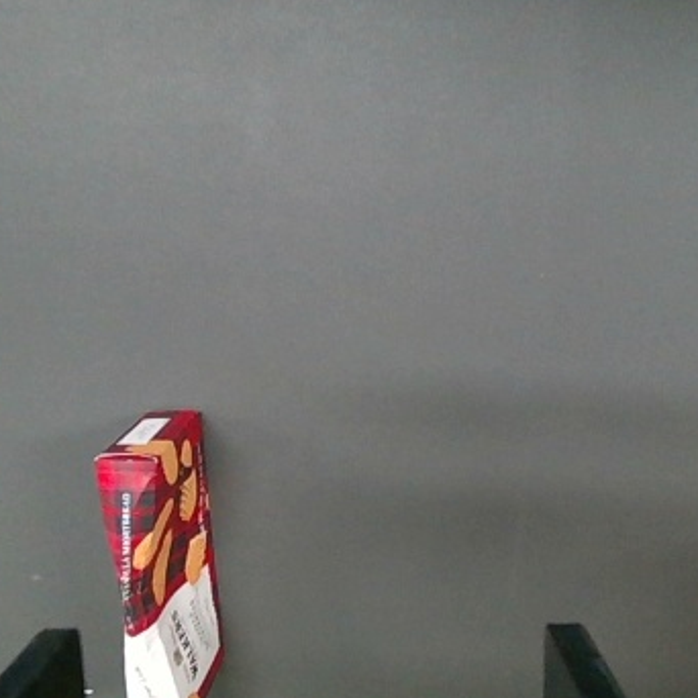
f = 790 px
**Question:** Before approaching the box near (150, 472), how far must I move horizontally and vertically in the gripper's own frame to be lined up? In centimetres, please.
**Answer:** It's 12.5 cm to the left and 6.3 cm down.

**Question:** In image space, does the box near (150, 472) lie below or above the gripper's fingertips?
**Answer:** The box near (150, 472) appears above the gripper's fingertips in the camera image.

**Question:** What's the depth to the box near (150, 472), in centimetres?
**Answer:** Looks like 50.6 cm.

